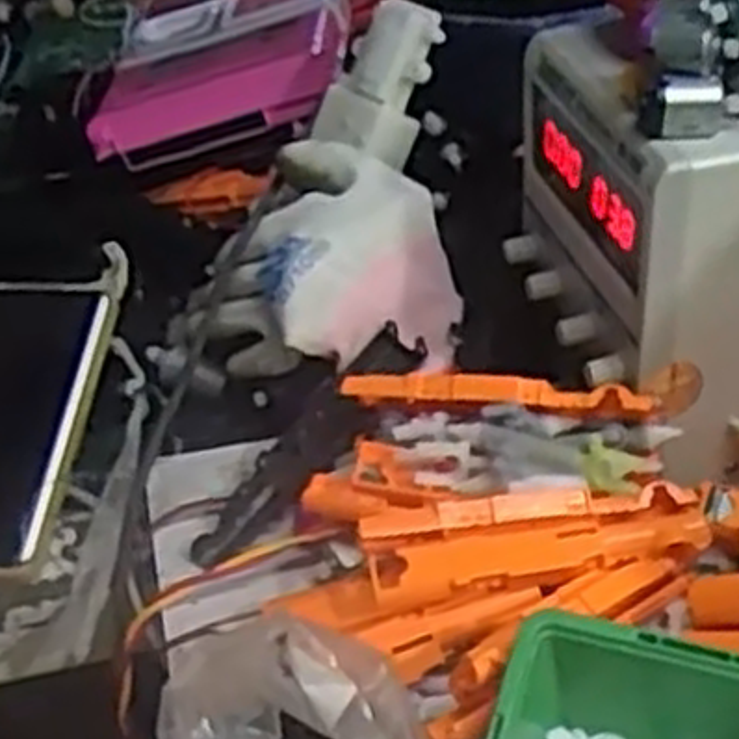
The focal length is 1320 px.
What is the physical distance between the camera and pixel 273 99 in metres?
0.664

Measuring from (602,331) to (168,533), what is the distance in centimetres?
18.6

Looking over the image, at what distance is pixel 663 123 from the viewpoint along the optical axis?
1.410 feet

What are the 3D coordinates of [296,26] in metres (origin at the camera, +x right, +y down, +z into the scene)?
(-0.036, -0.177, 0.703)

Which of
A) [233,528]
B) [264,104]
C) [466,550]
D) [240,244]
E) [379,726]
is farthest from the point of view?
[264,104]

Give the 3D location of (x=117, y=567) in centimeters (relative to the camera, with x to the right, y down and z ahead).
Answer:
(-9.9, 7.9, 53.8)

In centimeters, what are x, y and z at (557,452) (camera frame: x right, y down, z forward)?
(6.8, 3.0, 46.8)

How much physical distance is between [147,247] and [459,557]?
1.000ft

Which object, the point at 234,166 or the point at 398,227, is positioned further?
the point at 234,166

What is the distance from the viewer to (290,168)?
591 millimetres

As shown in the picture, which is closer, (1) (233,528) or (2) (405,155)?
(1) (233,528)

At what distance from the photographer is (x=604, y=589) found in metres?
0.442

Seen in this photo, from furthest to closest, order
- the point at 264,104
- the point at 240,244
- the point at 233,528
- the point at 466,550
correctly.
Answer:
the point at 264,104, the point at 240,244, the point at 233,528, the point at 466,550

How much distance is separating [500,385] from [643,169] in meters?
0.096

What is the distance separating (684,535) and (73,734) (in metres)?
0.712

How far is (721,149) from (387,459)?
16.5 centimetres

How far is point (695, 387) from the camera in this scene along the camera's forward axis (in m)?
0.473

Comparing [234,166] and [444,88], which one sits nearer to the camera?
[444,88]

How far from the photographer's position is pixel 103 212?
0.694 meters

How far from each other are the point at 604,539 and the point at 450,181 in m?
0.228

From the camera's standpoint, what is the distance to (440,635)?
0.450 meters

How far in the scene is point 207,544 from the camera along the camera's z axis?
51.4cm

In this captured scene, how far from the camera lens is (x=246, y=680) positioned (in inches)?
15.81
